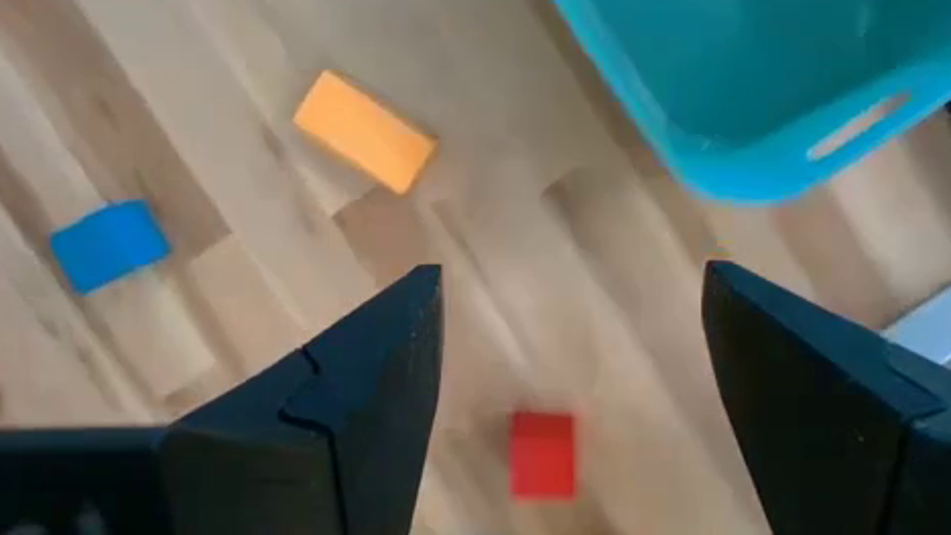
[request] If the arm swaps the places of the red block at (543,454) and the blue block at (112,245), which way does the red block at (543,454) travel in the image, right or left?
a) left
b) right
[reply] a
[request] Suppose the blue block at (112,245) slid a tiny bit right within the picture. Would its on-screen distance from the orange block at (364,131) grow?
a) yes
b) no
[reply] b
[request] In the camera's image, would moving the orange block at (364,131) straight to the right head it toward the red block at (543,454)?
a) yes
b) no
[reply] a
